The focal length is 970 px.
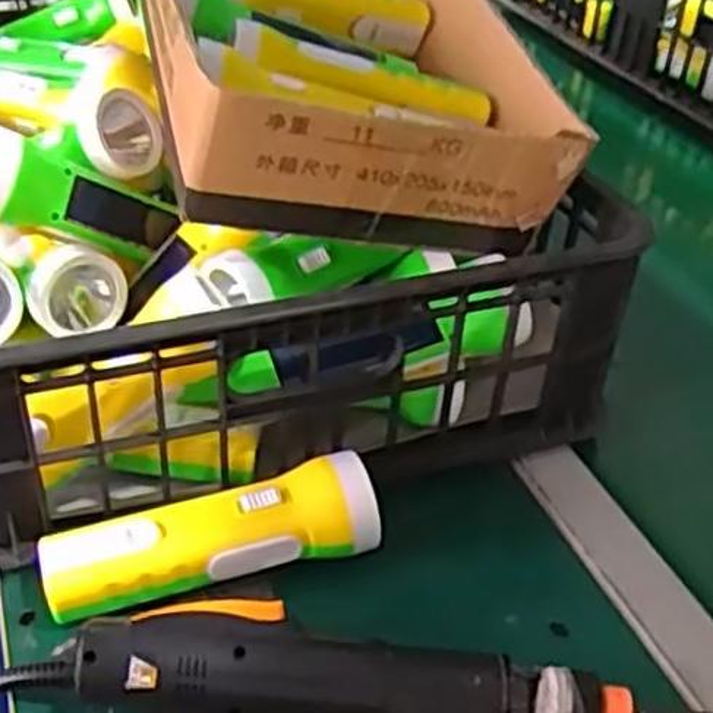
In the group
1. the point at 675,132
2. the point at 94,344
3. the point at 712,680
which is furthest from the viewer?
the point at 675,132

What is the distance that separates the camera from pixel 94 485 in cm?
53.5

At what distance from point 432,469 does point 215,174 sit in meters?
0.221

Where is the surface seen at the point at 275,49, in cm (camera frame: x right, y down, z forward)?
(-4.9, -18.6, 58.9)

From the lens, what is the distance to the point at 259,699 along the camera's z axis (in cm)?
42.1

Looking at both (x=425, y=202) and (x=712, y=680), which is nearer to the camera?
(x=712, y=680)

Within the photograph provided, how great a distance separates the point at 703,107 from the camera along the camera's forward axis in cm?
107.1

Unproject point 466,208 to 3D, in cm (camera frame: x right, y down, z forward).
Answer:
(5.9, -8.0, 53.8)

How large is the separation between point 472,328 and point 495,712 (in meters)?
0.207

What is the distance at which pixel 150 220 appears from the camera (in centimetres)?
61.2

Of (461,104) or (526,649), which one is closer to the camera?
(526,649)

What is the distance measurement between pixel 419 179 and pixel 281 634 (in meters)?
0.243

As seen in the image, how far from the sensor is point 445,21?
0.735 meters

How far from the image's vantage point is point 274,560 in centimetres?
48.9

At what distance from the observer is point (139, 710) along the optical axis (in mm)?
425

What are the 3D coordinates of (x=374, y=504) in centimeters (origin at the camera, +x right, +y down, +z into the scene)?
(0.9, 7.8, 51.3)

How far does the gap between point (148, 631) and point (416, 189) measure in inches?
10.38

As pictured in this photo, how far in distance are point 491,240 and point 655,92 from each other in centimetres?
64.0

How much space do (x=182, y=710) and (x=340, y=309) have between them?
0.200m

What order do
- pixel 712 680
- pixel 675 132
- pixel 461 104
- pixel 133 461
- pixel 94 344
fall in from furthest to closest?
pixel 675 132 → pixel 461 104 → pixel 133 461 → pixel 712 680 → pixel 94 344

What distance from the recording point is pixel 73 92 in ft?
2.153

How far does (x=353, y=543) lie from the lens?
0.502 m

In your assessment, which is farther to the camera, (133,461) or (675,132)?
(675,132)
